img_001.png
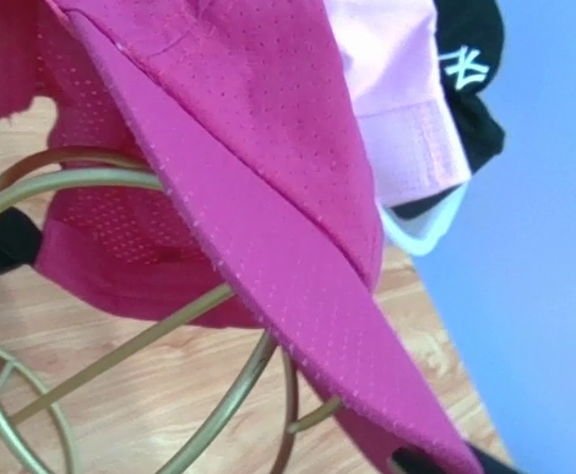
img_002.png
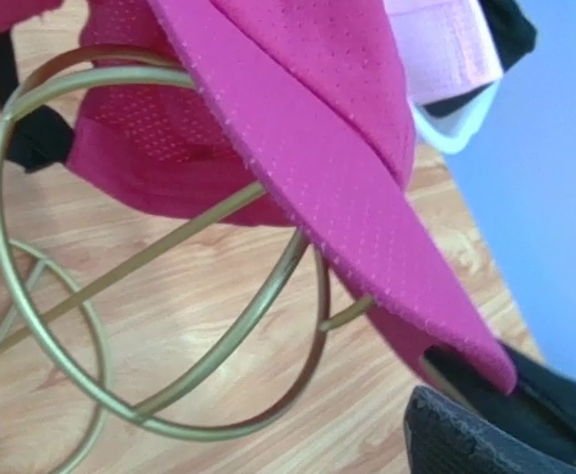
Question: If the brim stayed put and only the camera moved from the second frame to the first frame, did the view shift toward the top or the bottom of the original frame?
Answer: the top

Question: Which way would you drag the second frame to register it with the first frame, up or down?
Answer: down

